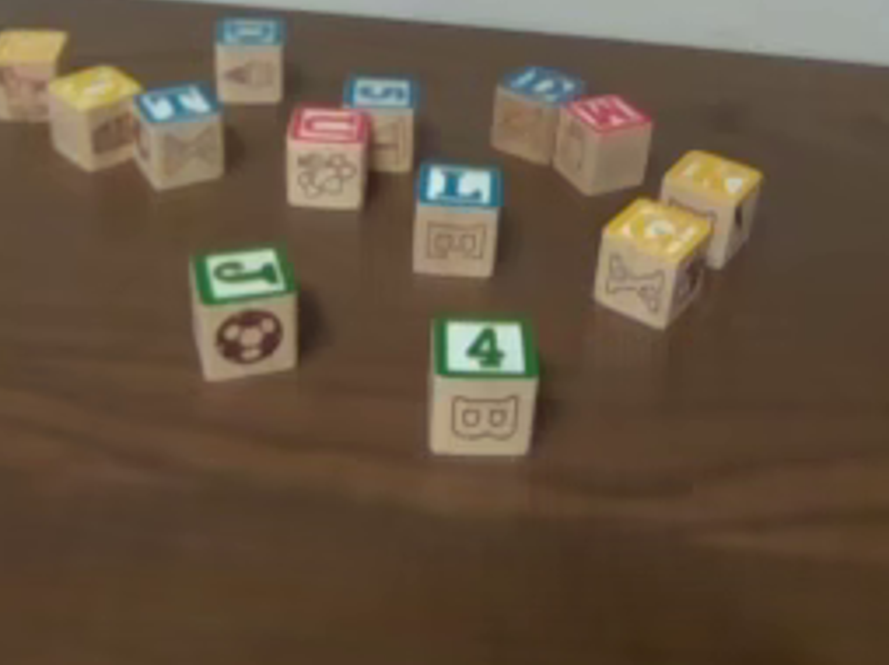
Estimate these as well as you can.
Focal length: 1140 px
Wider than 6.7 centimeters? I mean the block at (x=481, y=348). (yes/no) no
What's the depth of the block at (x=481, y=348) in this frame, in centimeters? 33.9
